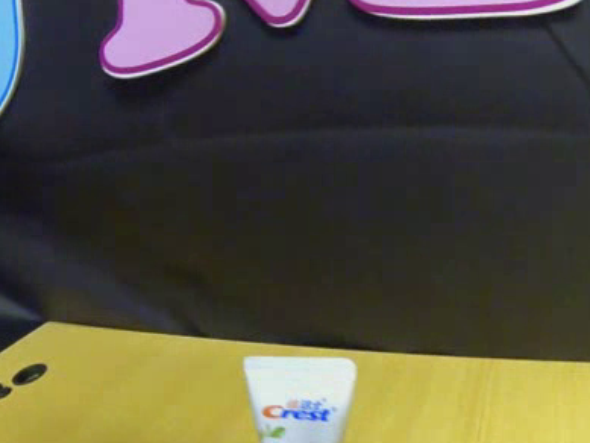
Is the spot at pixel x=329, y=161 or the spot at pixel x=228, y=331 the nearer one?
spot at pixel x=329, y=161
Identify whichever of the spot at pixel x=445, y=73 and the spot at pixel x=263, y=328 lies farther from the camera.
spot at pixel x=263, y=328
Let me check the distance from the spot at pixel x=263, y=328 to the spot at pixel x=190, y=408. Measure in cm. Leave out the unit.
12.6
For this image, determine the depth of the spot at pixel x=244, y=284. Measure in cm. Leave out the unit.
47.4
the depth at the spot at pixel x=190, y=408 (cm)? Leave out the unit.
42.2
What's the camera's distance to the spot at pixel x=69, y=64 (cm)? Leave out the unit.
40.8
